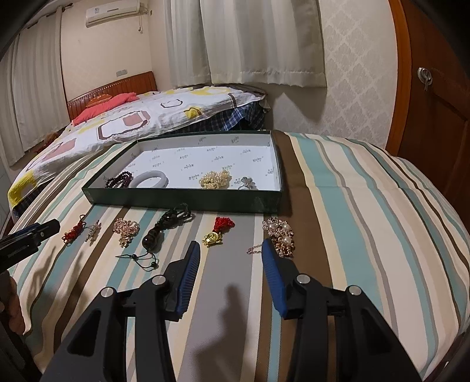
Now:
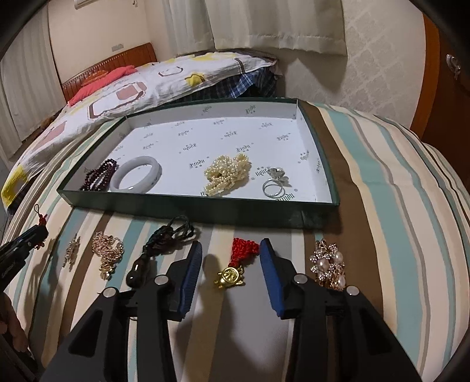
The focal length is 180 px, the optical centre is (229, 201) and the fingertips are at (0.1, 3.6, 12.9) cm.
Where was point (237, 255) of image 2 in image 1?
[217, 225]
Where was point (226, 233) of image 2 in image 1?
[211, 215]
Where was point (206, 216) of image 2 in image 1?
[200, 207]
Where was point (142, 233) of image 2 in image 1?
[154, 217]
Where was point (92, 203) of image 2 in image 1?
[113, 199]
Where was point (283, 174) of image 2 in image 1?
[251, 180]
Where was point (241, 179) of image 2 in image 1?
[224, 185]
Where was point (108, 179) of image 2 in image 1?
[127, 185]
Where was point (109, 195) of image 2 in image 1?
[131, 191]
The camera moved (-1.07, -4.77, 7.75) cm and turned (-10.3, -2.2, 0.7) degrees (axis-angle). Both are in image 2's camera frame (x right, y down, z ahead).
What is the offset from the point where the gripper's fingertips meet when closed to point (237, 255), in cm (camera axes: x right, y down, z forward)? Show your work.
In image 1: (217, 225)
Lens distortion: small
Without the rotation = (217, 225) rotated by (10.3, 2.2, -0.7) degrees = (224, 193)
Parallax in y = 193 − 255 = -62 px
Pixels from centre = 193 − 201 = -8 px
Depth = (focal length × move down − pixels from centre × move ahead) / parallax = (180 × (-4.77) − (-8) × 7.75) / (-62) = (-858.6 − (-62)) / (-62) = -796.6 / (-62) = 12.8 cm
Right of the camera = (x − centre x) × depth / focal length = (237 − 229) × 12.8 / 180 = 0.6 cm
Down from the camera = (y − centre y) × depth / focal length = (255 − 201) × 12.8 / 180 = 3.8 cm
From the fingertips = (right, down, depth) − fingertips = (0.6, 3.8, 12.8) − (0.1, 3.6, 12.9) = (0.5, 0.2, -0.1) cm
Would closing now pinch that exact spot? yes
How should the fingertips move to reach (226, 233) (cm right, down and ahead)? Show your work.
In image 1: (211, 215)
Lens distortion: small
Without the rotation = (211, 215) rotated by (10.3, 2.2, -0.7) degrees = (218, 183)
Parallax in y = 183 − 233 = -50 px
Pixels from centre = 183 − 201 = -18 px
Depth = (focal length × move down − pixels from centre × move ahead) / parallax = (180 × (-4.77) − (-18) × 7.75) / (-50) = (-858.6 − (-139.5)) / (-50) = -719.1 / (-50) = 14.4 cm
Right of the camera = (x − centre x) × depth / focal length = (226 − 229) × 14.4 / 180 = -0.2 cm
Down from the camera = (y − centre y) × depth / focal length = (233 − 201) × 14.4 / 180 = 2.6 cm
From the fingertips = (right, down, depth) − fingertips = (-0.2, 2.6, 14.4) − (0.1, 3.6, 12.9) = (-0.3, -1.0, 1.5) cm
Would closing now pinch that exact spot? no
